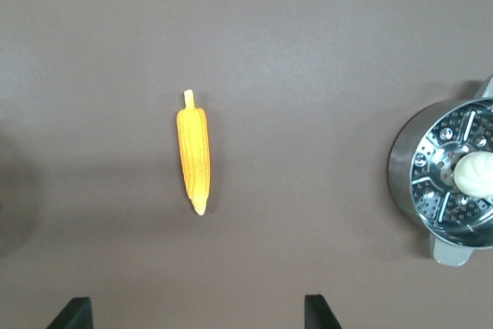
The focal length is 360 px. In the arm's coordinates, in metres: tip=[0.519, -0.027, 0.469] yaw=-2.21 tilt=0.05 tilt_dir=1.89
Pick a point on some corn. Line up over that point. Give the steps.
Corn: at (193, 135)
Spot straight below the gripper: (222, 160)
Error right in the image ~ -0.045 m
Error up in the image ~ 0.047 m
Image right, in the arm's axes = (cos(yaw), sin(yaw)) = (cos(-2.21), sin(-2.21)) = (-0.597, -0.803)
Image up, in the arm's axes = (-sin(yaw), cos(yaw)) = (0.803, -0.597)
Move = error right * image right + error up * image up = -0.045 * (-0.597, -0.803) + 0.047 * (0.803, -0.597) = (0.065, 0.008) m
Goal = tip + move = (0.519, -0.027) + (0.065, 0.008) = (0.584, -0.019) m
Length of the move = sqrt(0.065**2 + 0.008**2) = 0.065 m
Lined up before moving (within 0.02 m)? 0.065 >= 0.02, so no
